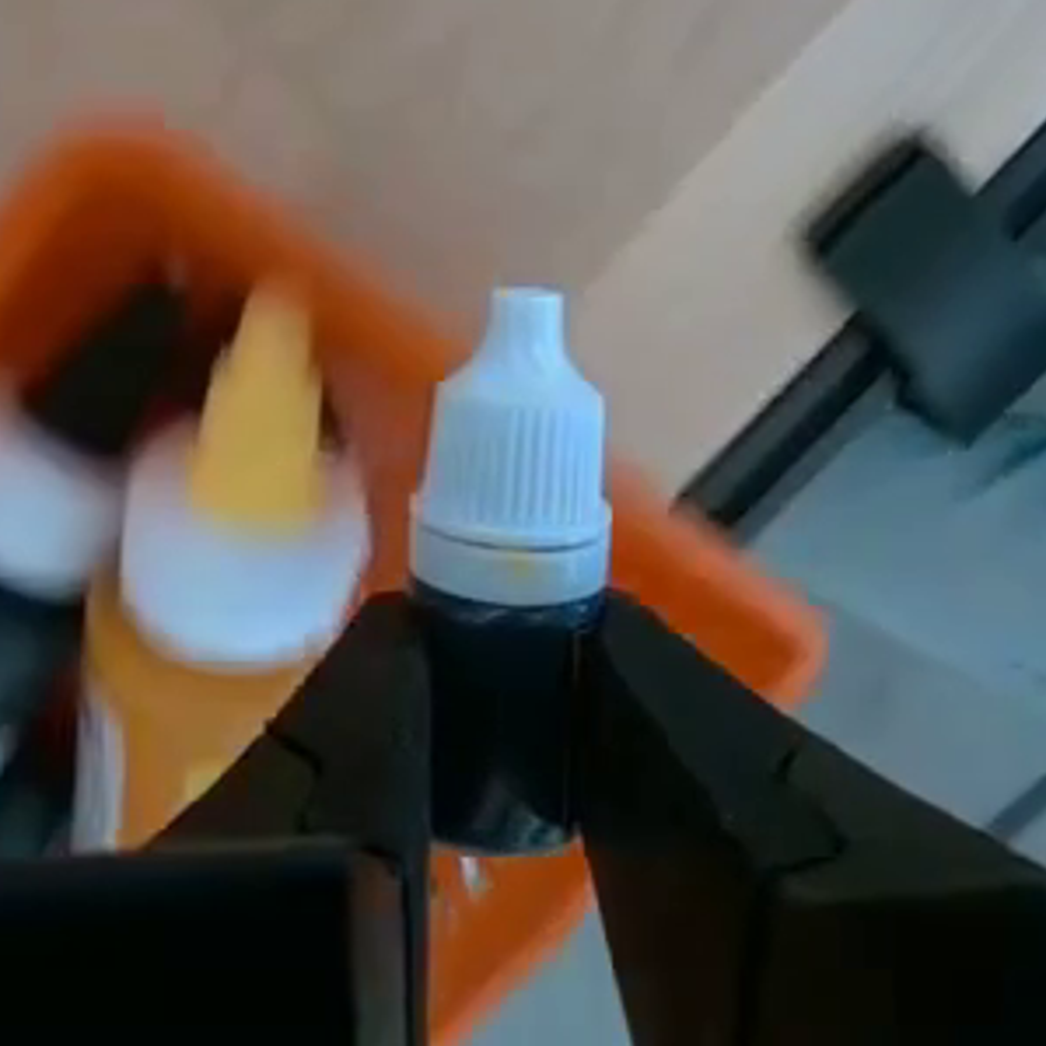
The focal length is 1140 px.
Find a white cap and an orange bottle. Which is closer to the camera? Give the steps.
White cap: pixel (509, 509), depth ≈ 9.1 cm
Orange bottle: pixel (222, 603), depth ≈ 12.6 cm
Depths: 9.1 < 12.6
Closer: white cap
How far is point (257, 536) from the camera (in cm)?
12.3
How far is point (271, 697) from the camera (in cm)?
13.3
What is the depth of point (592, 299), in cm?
18.2
